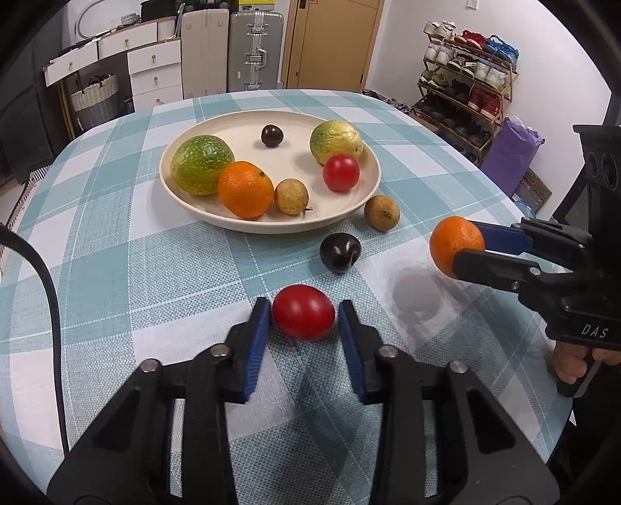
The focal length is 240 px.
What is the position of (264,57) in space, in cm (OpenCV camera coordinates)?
(-33.1, -153.4, 151.4)

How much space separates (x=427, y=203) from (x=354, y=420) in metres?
0.253

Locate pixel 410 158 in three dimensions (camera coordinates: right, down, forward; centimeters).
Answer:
(17.4, -13.8, 34.5)

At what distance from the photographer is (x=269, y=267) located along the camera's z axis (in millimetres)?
178

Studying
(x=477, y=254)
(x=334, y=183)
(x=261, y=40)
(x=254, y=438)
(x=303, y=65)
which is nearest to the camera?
(x=254, y=438)

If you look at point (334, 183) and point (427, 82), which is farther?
point (427, 82)

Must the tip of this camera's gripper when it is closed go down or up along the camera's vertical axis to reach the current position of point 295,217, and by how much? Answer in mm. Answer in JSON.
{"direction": "up", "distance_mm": 58}

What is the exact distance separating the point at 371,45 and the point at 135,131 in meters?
3.091

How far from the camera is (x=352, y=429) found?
0.109 m

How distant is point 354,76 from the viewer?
244.5 centimetres

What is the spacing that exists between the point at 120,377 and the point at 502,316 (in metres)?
0.335

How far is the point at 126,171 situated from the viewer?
9.26 inches

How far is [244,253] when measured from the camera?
0.600 ft

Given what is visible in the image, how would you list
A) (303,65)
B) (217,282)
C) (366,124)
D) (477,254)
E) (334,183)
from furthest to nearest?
1. (303,65)
2. (366,124)
3. (334,183)
4. (217,282)
5. (477,254)

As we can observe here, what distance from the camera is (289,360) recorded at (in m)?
0.136

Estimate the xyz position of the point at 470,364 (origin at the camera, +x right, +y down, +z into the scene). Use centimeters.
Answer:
(13.5, 9.9, 14.0)

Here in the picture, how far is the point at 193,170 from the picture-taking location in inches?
6.80

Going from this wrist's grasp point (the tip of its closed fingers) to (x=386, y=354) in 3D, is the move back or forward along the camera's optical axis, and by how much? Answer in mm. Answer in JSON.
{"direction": "back", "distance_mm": 55}

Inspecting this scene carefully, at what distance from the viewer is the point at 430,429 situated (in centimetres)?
10.6

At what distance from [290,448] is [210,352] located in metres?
0.084

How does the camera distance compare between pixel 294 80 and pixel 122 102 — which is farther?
pixel 294 80

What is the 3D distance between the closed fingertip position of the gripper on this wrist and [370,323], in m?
0.059

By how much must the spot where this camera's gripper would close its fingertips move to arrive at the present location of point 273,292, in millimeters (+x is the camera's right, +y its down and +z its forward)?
(-21, 0, 34)

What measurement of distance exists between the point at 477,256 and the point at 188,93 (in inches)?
87.61

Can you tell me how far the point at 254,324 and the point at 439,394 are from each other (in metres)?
0.082

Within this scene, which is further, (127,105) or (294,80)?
(294,80)

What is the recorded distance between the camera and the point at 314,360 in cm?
13.8
